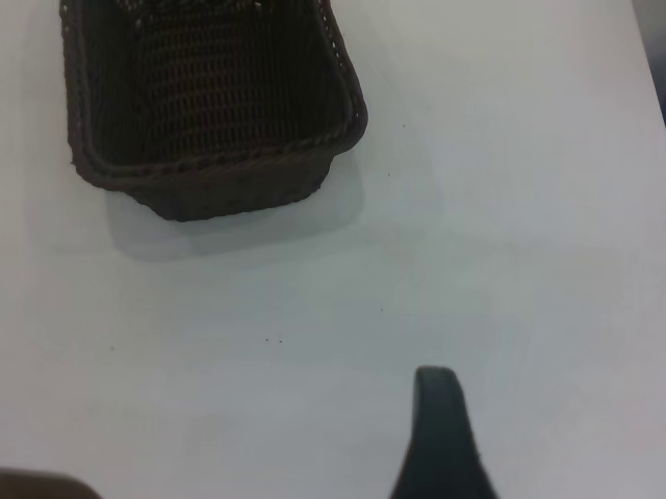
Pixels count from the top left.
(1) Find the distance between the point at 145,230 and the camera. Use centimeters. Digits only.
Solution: 50
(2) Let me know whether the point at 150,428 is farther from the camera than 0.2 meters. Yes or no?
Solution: Yes
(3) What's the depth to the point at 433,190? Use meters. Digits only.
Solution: 0.53
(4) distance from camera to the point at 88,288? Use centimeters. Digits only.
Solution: 47
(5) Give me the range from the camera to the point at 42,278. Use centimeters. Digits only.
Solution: 47
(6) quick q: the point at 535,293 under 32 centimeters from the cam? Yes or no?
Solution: No
